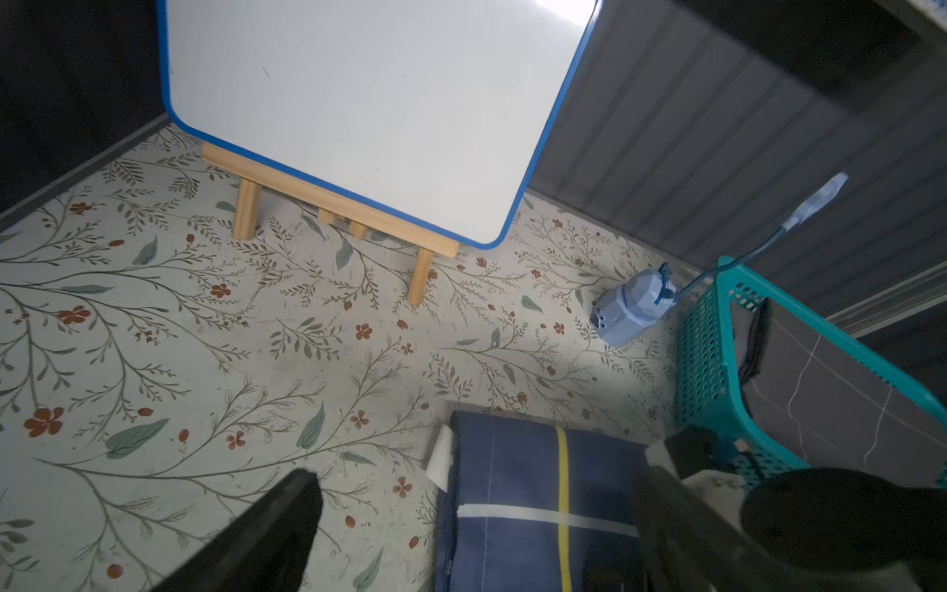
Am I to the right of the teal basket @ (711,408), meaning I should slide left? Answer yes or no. No.
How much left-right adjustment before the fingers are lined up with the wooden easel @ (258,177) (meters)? Left: 0.183 m.
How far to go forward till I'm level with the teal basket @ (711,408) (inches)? Roughly 7.6 in.
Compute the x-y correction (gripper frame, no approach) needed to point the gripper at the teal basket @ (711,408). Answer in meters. Right: 0.248 m and down: 0.165 m.
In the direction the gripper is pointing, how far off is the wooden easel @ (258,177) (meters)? Roughly 0.232 m.
